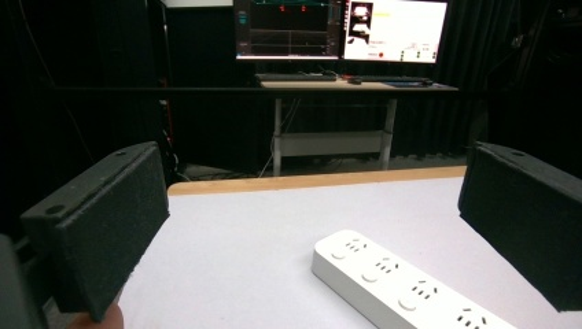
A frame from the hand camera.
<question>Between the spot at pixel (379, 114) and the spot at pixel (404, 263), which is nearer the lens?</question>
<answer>spot at pixel (404, 263)</answer>
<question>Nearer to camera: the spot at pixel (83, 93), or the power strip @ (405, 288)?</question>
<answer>power strip @ (405, 288)</answer>
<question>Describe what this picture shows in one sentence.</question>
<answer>Two dark gripper jaws frame a white tabletop with a power strip on it, while a desk with two lit monitors stands against dark curtains in the background.</answer>
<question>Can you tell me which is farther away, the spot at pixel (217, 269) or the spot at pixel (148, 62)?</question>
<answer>spot at pixel (148, 62)</answer>
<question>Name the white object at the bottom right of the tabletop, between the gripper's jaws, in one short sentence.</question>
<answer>It is a power strip with several sockets.</answer>
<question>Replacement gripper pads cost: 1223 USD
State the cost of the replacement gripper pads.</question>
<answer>1223 USD</answer>
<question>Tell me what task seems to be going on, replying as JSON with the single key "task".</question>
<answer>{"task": "moving the gripper toward a power strip on the table, possibly to pick it up"}</answer>
